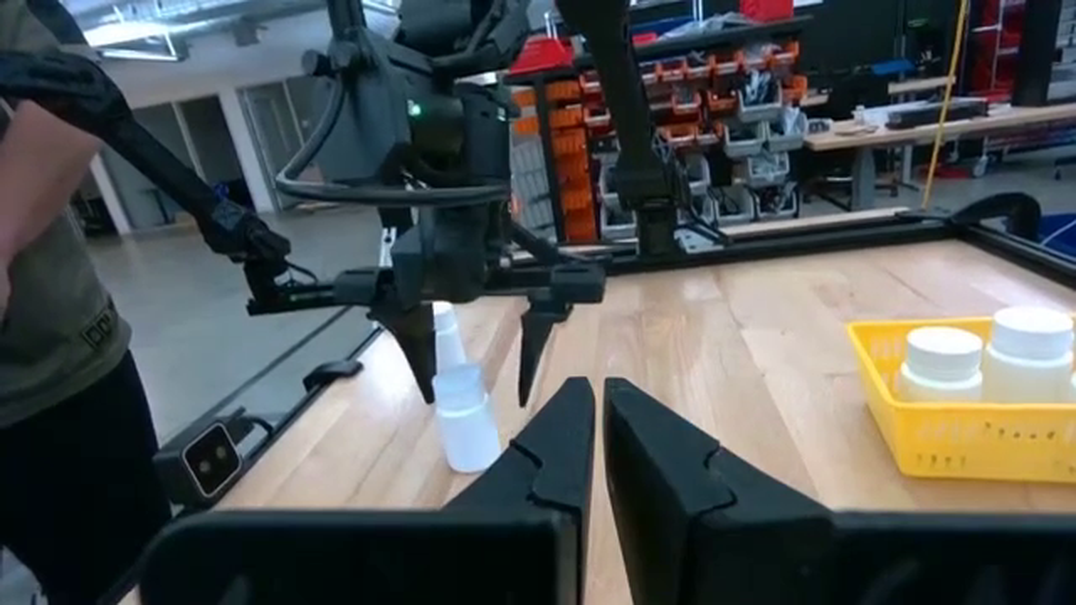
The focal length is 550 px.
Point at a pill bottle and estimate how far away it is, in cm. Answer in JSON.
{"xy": [468, 436], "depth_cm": 38.2}
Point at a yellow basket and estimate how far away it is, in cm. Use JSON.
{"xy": [1006, 442], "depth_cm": 29.3}
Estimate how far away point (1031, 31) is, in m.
2.076
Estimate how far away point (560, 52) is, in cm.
244.8
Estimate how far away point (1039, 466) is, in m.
0.294
